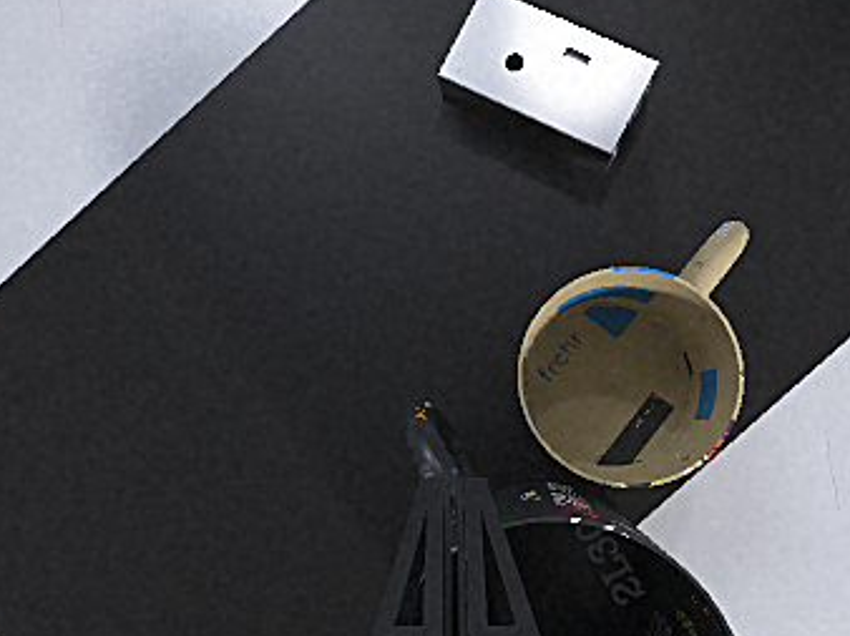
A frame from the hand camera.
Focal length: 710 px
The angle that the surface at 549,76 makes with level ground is 0 degrees.
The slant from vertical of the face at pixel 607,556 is 90 degrees.
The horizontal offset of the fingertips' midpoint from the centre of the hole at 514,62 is 14.9 centimetres.
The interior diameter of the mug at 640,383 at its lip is 6.8 centimetres.
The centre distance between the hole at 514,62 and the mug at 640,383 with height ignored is 12.8 centimetres.
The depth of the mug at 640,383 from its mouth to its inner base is 5.4 centimetres.
